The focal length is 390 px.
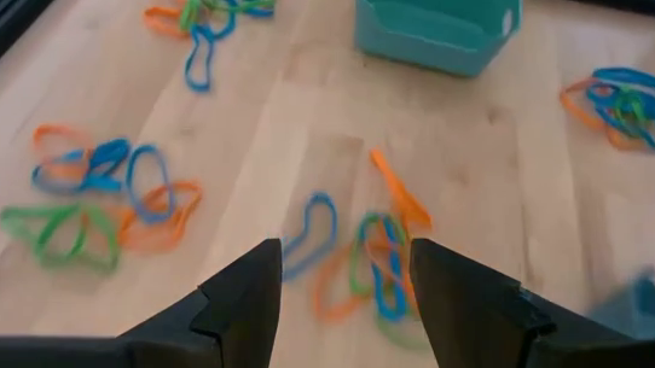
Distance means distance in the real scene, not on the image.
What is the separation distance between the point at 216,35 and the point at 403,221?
26.4 centimetres

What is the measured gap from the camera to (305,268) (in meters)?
0.283

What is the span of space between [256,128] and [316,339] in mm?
183

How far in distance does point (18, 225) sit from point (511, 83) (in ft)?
1.485

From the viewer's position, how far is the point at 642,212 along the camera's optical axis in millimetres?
340

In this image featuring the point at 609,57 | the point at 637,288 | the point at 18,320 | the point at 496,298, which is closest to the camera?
the point at 496,298

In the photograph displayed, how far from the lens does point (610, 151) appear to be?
37.3 centimetres

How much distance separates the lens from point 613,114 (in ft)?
1.290

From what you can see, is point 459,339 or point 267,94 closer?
point 459,339

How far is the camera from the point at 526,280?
0.297 meters

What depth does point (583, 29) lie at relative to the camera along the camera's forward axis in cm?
46.6

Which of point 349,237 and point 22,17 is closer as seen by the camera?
point 349,237

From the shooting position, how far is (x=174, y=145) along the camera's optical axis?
326 millimetres

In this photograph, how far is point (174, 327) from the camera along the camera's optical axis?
5.9 centimetres

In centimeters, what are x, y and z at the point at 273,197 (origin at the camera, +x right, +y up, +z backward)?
(-4.3, -1.1, -31.0)

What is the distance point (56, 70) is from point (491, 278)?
16.30 inches

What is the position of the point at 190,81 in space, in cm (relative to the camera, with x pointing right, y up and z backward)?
(-12.8, 9.5, -36.1)

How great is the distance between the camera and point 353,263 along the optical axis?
11.36 inches

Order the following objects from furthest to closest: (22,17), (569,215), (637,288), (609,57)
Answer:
(609,57) → (22,17) → (569,215) → (637,288)

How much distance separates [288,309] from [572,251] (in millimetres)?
228

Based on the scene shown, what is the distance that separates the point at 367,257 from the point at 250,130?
149 mm

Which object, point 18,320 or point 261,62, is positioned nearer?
point 18,320

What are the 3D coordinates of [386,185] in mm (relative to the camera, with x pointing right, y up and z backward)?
(48, -1, -327)
